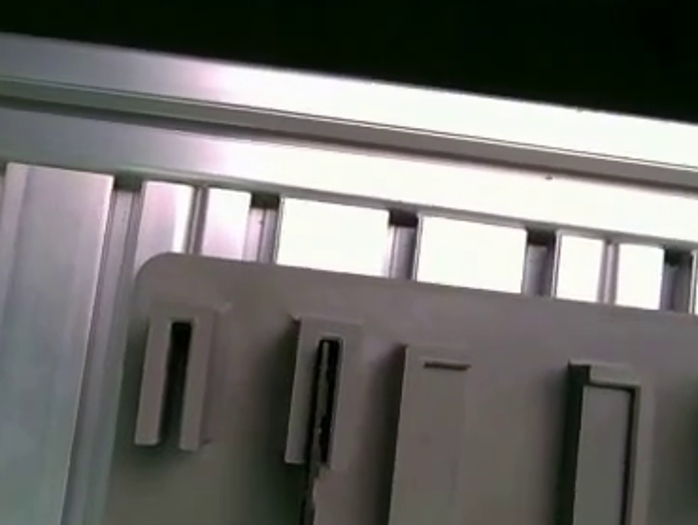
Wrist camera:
Question: Which object lies further away from the lens, the point at (249,418) or the point at (208,27)?
Answer: point at (208,27)

Question: distance from camera to the point at (425,440) in cm? Digits only.
Answer: 19.5

Question: Depth reading at the point at (351,142) in cm? Digits only.
Answer: 21.7

Question: please estimate depth for the point at (65,178)
Use cm. Digits only.
Answer: 20.4

Question: How far is the point at (476,408) to the point at (65,178) in cm? Digits only.
Answer: 13.0

Question: The point at (123,131) — depth in cm? Digits only.
Answer: 20.8

